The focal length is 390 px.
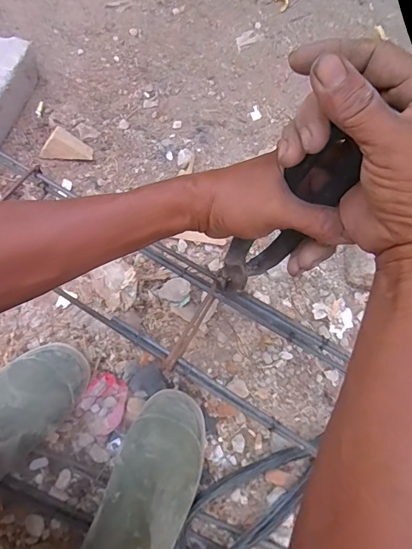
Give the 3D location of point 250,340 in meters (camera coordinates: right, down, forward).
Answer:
(0.062, 0.091, 0.565)

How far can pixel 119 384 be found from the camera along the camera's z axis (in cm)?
54.4

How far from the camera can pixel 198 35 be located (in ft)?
2.198

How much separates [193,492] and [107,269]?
0.306m

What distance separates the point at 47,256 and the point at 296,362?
1.287 feet

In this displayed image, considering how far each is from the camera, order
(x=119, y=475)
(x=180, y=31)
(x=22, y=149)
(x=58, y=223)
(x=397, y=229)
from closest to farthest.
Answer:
(x=397, y=229), (x=58, y=223), (x=119, y=475), (x=22, y=149), (x=180, y=31)

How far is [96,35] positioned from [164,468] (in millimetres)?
701

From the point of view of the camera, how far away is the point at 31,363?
0.502 m

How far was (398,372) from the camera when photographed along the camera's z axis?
0.704ft

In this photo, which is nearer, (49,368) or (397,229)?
(397,229)

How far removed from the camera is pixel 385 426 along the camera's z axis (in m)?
0.212

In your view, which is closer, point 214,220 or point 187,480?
point 214,220

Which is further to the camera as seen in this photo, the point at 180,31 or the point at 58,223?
the point at 180,31

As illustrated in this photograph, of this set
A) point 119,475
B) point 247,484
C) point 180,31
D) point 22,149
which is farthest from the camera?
point 180,31

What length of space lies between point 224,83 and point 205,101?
5.2cm

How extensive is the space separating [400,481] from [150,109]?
1.975 feet

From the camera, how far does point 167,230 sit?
0.998 ft

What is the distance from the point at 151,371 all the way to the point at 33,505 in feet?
0.702

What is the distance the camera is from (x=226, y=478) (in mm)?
516

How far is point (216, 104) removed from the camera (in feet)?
2.112

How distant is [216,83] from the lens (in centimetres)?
65.4

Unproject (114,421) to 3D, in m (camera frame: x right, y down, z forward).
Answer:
(-0.122, 0.192, 0.527)

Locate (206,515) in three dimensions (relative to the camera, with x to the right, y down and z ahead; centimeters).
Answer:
(-0.1, 30.1, 51.8)
